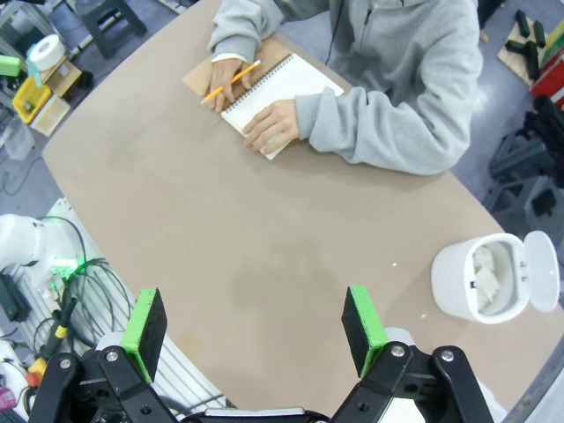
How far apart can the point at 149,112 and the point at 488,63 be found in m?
2.021

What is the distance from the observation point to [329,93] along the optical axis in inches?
19.91

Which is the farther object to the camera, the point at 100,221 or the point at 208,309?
the point at 100,221

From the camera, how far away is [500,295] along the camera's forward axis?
46.2cm

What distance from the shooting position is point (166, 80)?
63.5cm

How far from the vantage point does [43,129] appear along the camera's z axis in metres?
1.565

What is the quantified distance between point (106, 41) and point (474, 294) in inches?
87.19

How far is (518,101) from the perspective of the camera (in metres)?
1.521

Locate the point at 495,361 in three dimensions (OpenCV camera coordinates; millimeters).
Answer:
(426, 284, 491)

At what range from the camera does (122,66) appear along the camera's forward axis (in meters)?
0.653

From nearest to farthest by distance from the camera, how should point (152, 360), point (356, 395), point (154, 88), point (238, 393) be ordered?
point (356, 395), point (152, 360), point (238, 393), point (154, 88)

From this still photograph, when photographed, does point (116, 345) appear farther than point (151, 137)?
No

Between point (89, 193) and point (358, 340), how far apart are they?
661 millimetres

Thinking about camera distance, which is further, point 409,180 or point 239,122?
point 239,122

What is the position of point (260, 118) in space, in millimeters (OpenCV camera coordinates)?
(-36, -172, 531)

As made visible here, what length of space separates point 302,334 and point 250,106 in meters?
0.441

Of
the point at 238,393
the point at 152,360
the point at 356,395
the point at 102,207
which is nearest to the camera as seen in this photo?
the point at 356,395

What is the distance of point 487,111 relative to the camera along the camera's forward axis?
59.85 inches

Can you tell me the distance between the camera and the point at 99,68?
5.584ft

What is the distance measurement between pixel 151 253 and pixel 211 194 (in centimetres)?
16.2

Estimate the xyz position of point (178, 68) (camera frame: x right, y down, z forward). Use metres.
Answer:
(-0.231, -0.337, 0.638)

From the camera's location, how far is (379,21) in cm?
53.0

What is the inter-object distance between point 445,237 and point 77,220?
2.828ft
